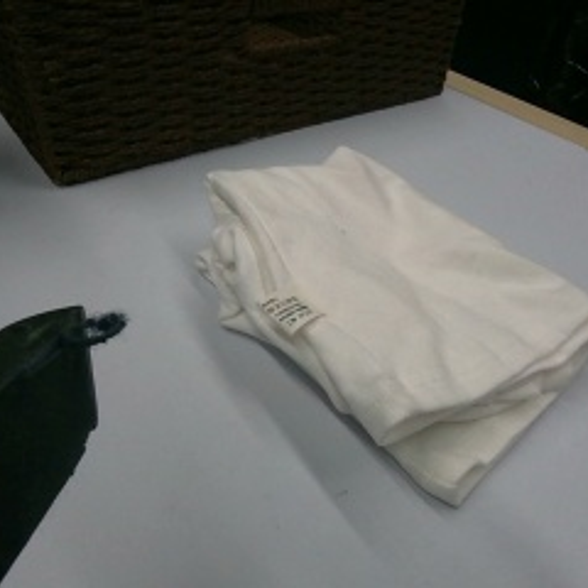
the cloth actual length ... 18.9 cm.
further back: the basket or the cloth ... The basket.
